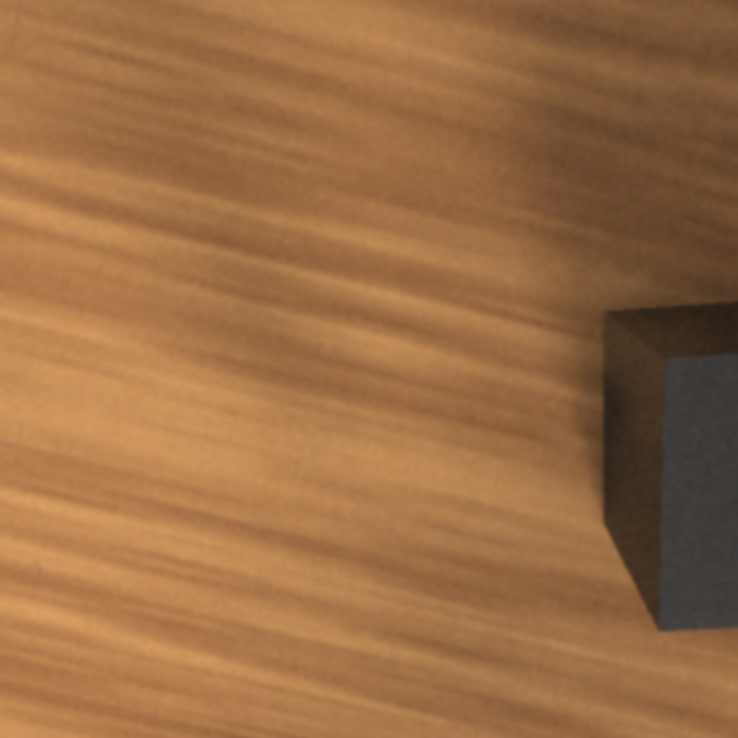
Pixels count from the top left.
In the actual world, pixel (193, 533) is how far from pixel (526, 100)?
1. 15.2cm
2. 7.7cm
2. 7.7cm
Which is the closer of the two, pixel (318, 698) or pixel (632, 116)?
1. pixel (318, 698)
2. pixel (632, 116)
2. pixel (632, 116)
need distance pixel (517, 680) to pixel (528, 680)
Answer in centimetres.
0.2cm
Camera distance of pixel (528, 680)?
1. 28.6cm
2. 13.1cm
2. 13.1cm
Tell me the distance from the viewpoint to pixel (193, 533).
1. 26.6cm
2. 12.9cm
2. 12.9cm
